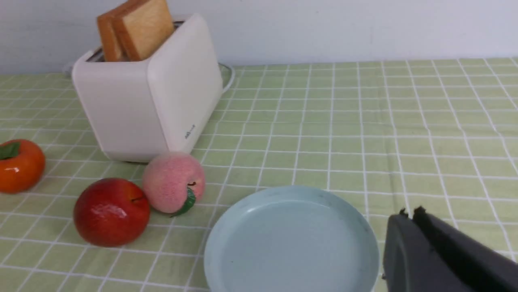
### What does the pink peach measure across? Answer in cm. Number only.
7.5

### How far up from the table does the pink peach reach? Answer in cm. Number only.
7.6

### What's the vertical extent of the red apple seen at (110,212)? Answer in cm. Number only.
7.7

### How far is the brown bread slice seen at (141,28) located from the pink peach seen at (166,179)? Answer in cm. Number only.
20.5

